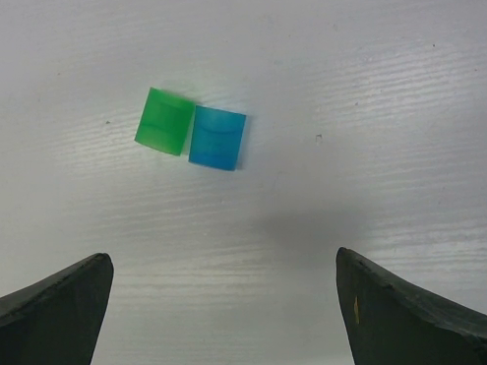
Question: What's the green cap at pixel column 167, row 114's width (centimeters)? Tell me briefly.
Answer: About 2.5 centimeters.

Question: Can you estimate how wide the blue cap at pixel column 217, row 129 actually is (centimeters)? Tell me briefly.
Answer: About 2.6 centimeters, judging by the image.

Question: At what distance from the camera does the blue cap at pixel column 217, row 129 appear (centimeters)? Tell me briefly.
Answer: Roughly 20.2 centimeters.

